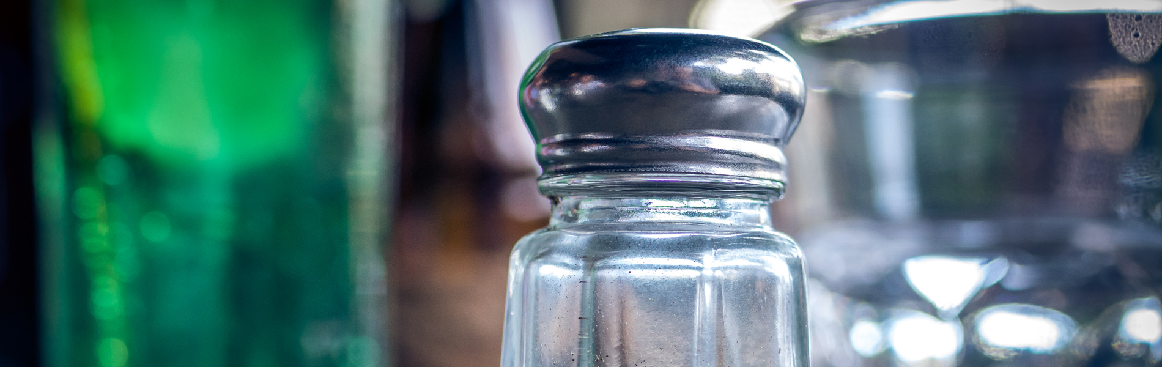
the metal cap at (x=662, y=104) distance to camera: 0.15 m
the spot at (x=725, y=252) depth from viewpoint: 0.16 m
farther from viewpoint the spot at (x=884, y=3) vs the spot at (x=560, y=109): the spot at (x=884, y=3)
